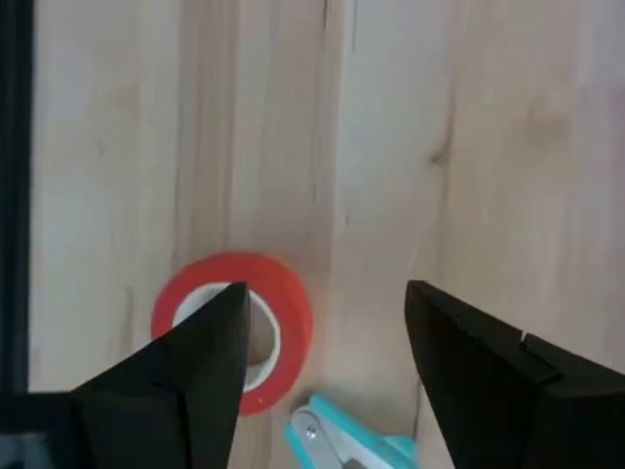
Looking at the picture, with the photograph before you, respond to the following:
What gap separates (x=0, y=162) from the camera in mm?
196

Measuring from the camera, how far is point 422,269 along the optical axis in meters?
0.175

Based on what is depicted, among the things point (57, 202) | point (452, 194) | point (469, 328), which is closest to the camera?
point (469, 328)

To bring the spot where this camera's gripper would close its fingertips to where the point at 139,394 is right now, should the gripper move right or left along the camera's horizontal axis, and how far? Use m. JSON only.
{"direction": "left", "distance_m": 0.030}

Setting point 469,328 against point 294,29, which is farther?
point 294,29

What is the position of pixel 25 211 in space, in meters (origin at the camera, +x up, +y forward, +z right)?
(0.011, 0.196, -0.136)

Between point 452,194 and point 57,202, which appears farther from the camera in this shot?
point 57,202

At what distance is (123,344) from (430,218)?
5.83 inches

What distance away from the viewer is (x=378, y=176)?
176 millimetres

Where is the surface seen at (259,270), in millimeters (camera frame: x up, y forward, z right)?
(-14, 168, -21)

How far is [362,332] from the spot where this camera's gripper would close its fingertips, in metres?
0.075

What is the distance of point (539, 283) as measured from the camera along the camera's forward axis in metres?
0.170

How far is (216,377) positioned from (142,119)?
0.485 ft

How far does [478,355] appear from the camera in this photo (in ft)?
0.248

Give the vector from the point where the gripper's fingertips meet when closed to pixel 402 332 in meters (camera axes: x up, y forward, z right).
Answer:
(-0.022, 0.068, 0.031)

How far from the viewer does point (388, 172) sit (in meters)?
0.175

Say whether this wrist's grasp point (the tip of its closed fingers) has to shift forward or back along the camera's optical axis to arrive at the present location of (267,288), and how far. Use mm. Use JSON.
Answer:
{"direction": "forward", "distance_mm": 53}

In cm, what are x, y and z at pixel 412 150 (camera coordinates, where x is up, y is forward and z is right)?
(3.4, 17.4, 4.0)

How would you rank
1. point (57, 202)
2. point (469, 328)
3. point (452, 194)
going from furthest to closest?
point (57, 202), point (452, 194), point (469, 328)

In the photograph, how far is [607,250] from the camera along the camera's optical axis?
0.547ft

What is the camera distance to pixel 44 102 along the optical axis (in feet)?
0.628

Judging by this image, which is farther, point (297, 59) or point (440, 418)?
point (297, 59)

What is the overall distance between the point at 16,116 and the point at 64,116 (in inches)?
1.02

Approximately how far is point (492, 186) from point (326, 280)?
0.077 m

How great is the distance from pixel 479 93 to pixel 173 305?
0.481ft

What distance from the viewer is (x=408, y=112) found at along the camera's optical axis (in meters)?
0.173

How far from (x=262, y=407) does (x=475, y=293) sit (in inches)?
3.79
